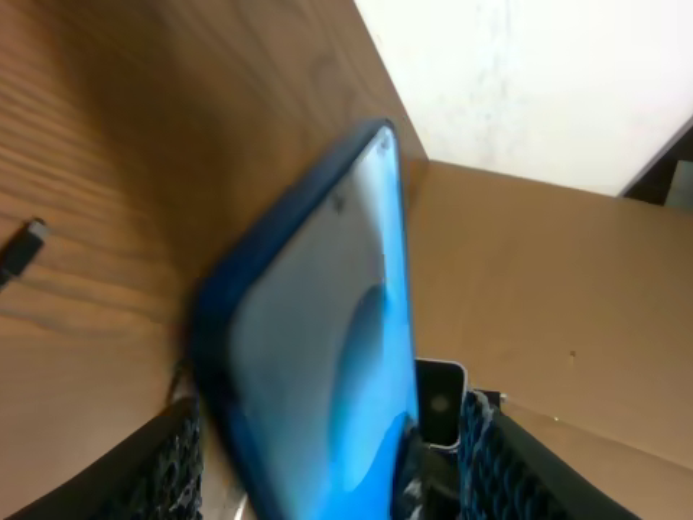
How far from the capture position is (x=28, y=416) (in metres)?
0.264

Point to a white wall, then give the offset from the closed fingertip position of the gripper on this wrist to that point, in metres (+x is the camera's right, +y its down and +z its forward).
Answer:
(553, 71), offset (0.224, -0.236, 0.408)

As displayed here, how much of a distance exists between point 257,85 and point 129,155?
0.135 m

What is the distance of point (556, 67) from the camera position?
492mm

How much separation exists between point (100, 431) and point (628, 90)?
1.920 ft

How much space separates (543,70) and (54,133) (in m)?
0.473

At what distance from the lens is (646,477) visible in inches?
29.76

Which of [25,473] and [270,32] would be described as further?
[270,32]

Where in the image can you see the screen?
[324, 318]

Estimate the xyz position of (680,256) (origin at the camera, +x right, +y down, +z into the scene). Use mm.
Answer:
(564, -6, 790)

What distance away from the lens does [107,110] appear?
0.254 meters

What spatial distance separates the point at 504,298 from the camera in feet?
2.850

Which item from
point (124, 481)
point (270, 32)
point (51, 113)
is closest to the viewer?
point (124, 481)

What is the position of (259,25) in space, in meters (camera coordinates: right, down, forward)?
(-0.066, -0.177, 0.353)

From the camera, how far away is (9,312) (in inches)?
9.28

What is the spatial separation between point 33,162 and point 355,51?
38.1 centimetres

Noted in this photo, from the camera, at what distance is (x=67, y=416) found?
0.952 feet

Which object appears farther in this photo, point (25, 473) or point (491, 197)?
point (491, 197)

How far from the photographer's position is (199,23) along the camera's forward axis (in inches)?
11.70
